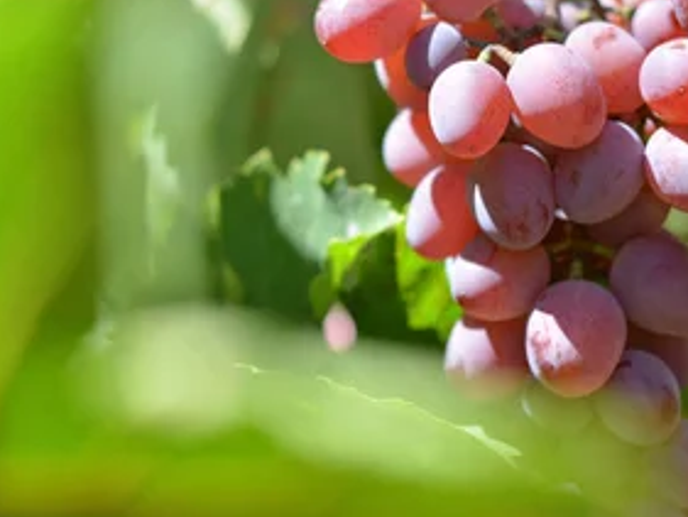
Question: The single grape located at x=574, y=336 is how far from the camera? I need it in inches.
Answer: 16.5 inches

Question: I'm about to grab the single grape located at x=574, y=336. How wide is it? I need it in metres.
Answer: 0.018 metres

